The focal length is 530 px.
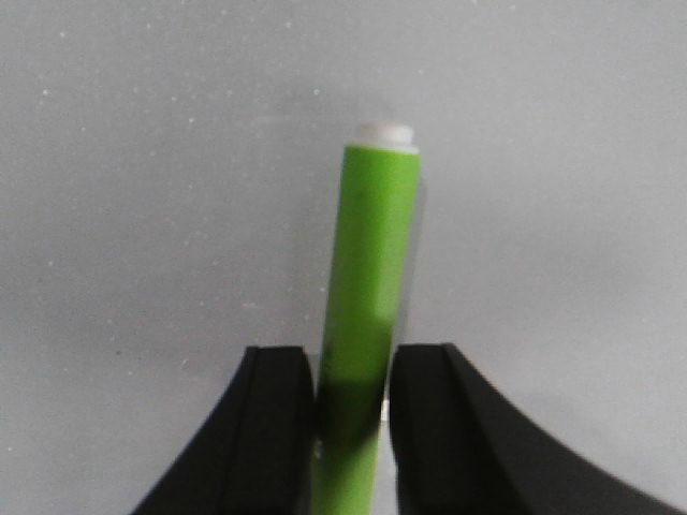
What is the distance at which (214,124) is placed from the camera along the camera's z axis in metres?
0.11

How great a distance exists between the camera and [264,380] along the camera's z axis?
0.320 ft

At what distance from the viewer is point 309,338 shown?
118mm

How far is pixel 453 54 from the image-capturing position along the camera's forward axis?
10.7cm

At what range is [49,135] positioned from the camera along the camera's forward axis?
110 millimetres

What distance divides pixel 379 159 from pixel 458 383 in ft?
0.14

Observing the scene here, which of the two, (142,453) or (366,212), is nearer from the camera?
(366,212)

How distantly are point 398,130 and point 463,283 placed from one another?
0.04 m

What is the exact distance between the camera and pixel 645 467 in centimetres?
12.3

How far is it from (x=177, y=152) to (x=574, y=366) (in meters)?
0.10

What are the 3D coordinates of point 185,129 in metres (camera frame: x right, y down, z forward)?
(-0.032, -0.024, 0.109)

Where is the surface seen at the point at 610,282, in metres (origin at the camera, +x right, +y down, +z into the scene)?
(0.058, 0.008, 0.115)

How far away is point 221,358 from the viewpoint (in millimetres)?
119

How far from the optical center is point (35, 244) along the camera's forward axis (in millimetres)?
114

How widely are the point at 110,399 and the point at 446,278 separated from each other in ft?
0.26

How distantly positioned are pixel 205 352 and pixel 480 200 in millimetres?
69

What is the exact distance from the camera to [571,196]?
112mm

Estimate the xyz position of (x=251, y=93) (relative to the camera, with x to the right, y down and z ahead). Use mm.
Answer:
(-18, -31, 108)

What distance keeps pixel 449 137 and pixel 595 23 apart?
1.40 inches

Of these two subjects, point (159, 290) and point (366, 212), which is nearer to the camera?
point (366, 212)
